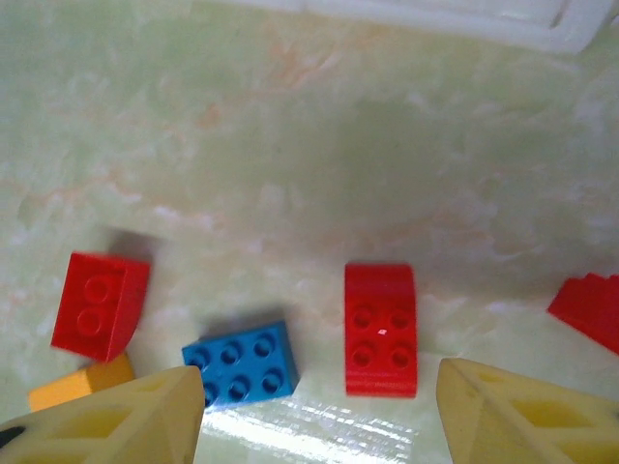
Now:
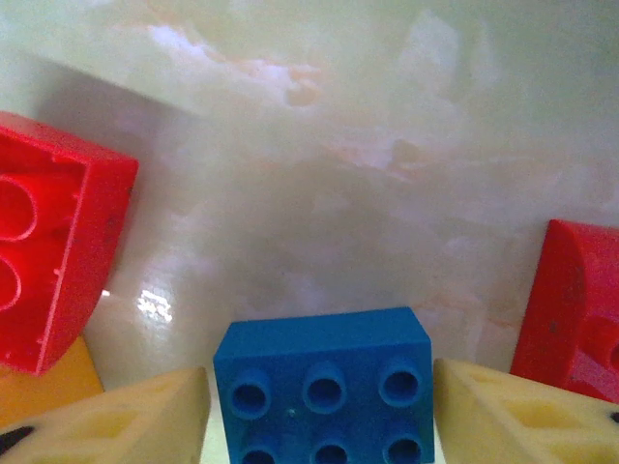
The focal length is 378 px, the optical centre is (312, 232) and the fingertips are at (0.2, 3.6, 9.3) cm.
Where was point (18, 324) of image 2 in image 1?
[99, 341]
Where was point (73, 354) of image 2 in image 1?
[121, 362]
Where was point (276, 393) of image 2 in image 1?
[207, 361]
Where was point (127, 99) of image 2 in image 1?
[146, 238]
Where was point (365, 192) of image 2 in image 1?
[252, 265]
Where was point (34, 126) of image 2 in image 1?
[107, 255]
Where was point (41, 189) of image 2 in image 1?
[109, 281]
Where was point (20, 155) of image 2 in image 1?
[102, 267]
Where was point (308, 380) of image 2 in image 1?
[220, 351]
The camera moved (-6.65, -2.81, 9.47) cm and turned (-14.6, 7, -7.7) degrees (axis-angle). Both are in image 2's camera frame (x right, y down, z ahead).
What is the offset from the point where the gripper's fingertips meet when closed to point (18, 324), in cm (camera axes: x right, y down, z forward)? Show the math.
In image 1: (99, 341)
Lens distortion: small
With the camera's turn undone = (99, 341) rotated by (14.6, -7, 7.7) degrees = (34, 213)
Disparity in y = 213 - 324 = -111 px
Pixels from centre = 213 - 232 = -19 px
Depth = (focal length * move down - pixels from centre * move ahead) / disparity = (378 * (-2.81) - (-19) * 9.47) / (-111) = (-1062.18 - (-179.93)) / (-111) = -882.25 / (-111) = 7.9 cm
Right of the camera = (x - centre x) * depth / focal length = (18 - 312) * 7.9 / 378 = -6.1 cm
Down from the camera = (y - centre y) * depth / focal length = (324 - 232) * 7.9 / 378 = 1.9 cm
Offset = (right, down, depth) - fingertips = (-6.1, 1.9, 7.9) - (0.2, 3.6, 9.3) = (-6.3, -1.7, -1.4) cm
Between the fingers? no
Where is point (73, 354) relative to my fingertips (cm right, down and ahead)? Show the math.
In image 1: (121, 362)
Lens distortion: small
With the camera's turn undone = (121, 362) rotated by (14.6, -7, 7.7) degrees = (59, 237)
Disparity in y = 237 - 354 = -117 px
Pixels from centre = 237 - 232 = 5 px
Depth = (focal length * move down - pixels from centre * move ahead) / disparity = (378 * (-2.81) - 5 * 9.47) / (-117) = (-1062.18 - 47.35) / (-117) = -1109.53 / (-117) = 9.5 cm
Right of the camera = (x - centre x) * depth / focal length = (73 - 312) * 9.5 / 378 = -6.0 cm
Down from the camera = (y - centre y) * depth / focal length = (354 - 232) * 9.5 / 378 = 3.1 cm
Offset = (right, down, depth) - fingertips = (-6.0, 3.1, 9.5) - (0.2, 3.6, 9.3) = (-6.2, -0.5, 0.2) cm
Between the fingers? no
